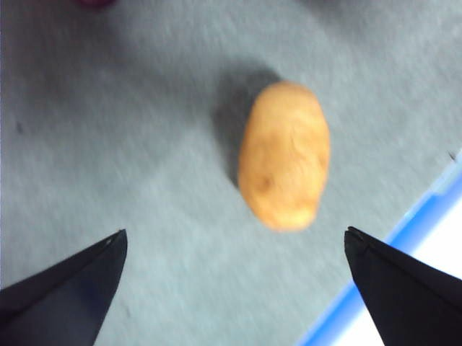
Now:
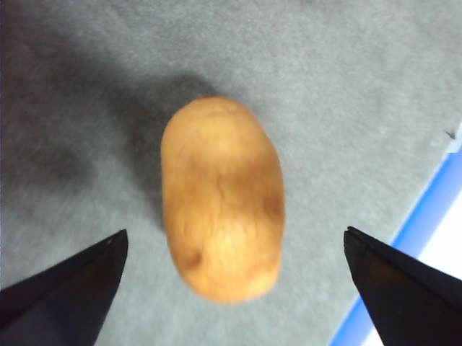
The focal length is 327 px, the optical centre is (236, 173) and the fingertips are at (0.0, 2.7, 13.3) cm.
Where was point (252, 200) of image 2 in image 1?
[310, 154]
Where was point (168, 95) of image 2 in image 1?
[253, 81]
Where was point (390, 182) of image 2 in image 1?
[401, 183]
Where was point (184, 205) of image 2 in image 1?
[265, 145]
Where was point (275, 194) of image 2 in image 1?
[324, 156]
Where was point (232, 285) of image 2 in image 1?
[284, 211]
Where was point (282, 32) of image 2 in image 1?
[339, 54]
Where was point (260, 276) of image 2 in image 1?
[304, 210]
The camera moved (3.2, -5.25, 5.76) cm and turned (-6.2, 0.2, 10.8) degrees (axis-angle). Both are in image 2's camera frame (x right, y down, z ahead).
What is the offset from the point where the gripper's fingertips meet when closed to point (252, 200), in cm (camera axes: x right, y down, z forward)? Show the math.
Match in image 1: (310, 154)
Lens distortion: small
With the camera's turn undone = (310, 154) rotated by (6.2, -0.2, -10.8) degrees = (302, 105)
Shift in y = 105 - 200 = -95 px
Pixels from centre = 105 - 173 = -68 px
Depth = (focal length · move down - pixels from centre · move ahead) / shift = (327 · (-5.25) - (-68) · 5.76) / (-95) = (-1716.75 - (-391.68)) / (-95) = -1325.07 / (-95) = 13.9 cm
Right of the camera = (x - centre x) · depth / focal length = (252 - 236) · 13.9 / 327 = 0.7 cm
Down from the camera = (y - centre y) · depth / focal length = (200 - 173) · 13.9 / 327 = 1.1 cm
Offset = (right, down, depth) - fingertips = (0.7, 1.1, 13.9) - (0.0, 2.7, 13.3) = (0.7, -1.6, 0.6) cm
Between the fingers? maybe
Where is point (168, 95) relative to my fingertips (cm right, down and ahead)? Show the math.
Match in image 1: (253, 81)
Lens distortion: small
With the camera's turn undone = (253, 81) rotated by (6.2, -0.2, -10.8) degrees = (231, 40)
Shift in x = 231 - 168 = 63 px
Pixels from centre = 231 - 236 = -5 px
Depth = (focal length · move right - pixels from centre · move ahead) / shift = (327 · 3.2 - (-5) · 5.76) / 63 = (1046.4 - (-28.8)) / 63 = 1075.2 / 63 = 17.1 cm
Right of the camera = (x - centre x) · depth / focal length = (168 - 236) · 17.1 / 327 = -3.6 cm
Down from the camera = (y - centre y) · depth / focal length = (95 - 173) · 17.1 / 327 = -4.1 cm
Offset = (right, down, depth) - fingertips = (-3.6, -4.1, 17.1) - (0.0, 2.7, 13.3) = (-3.6, -6.8, 3.8) cm
Between the fingers? no
